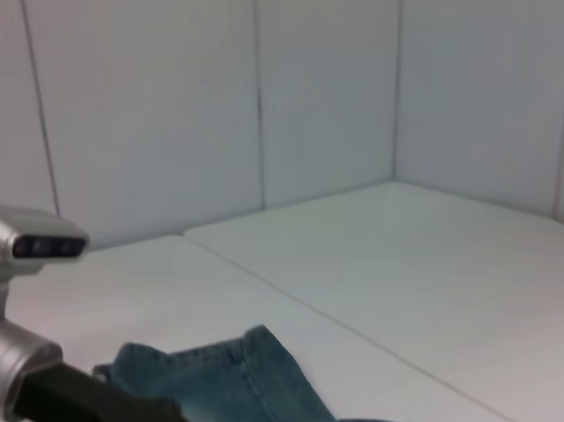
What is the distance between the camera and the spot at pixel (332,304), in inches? About 28.3 in.
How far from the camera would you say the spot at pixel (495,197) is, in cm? About 111.5 cm.
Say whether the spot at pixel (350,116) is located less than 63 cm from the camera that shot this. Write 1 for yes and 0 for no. 0
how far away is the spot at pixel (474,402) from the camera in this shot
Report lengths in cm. About 52.2 cm.
